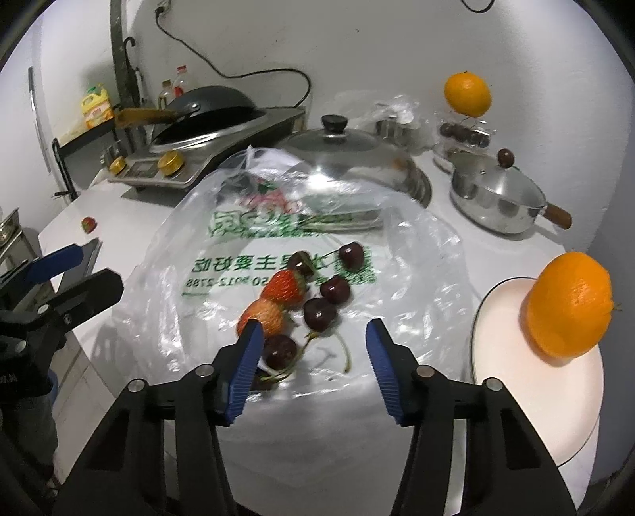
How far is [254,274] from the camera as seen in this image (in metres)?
0.24

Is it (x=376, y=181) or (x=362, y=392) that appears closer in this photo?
(x=362, y=392)

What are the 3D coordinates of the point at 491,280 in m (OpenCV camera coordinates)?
(0.198, 0.024, 0.219)

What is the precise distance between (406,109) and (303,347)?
463mm

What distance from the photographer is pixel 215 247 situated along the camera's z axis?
277mm

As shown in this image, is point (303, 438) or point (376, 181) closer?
point (303, 438)

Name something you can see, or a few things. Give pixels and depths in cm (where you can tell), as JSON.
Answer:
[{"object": "round orange", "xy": [570, 304]}, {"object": "white plate", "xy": [504, 318], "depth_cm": 17.2}, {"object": "clear plastic bag", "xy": [413, 254]}]

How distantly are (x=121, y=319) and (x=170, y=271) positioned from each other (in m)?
0.06

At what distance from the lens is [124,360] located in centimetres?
16.6

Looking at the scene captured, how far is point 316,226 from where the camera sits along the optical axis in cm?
28.1

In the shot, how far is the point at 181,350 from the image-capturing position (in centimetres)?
15.7

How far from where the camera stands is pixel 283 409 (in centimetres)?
14.8

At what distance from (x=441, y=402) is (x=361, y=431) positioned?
10.6cm

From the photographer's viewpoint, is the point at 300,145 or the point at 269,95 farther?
the point at 269,95

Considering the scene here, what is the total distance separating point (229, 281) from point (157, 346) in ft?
0.34

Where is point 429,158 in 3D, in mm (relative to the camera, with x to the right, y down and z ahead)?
(257, -224, 467)

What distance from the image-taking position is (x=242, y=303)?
0.715ft

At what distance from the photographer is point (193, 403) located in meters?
0.06
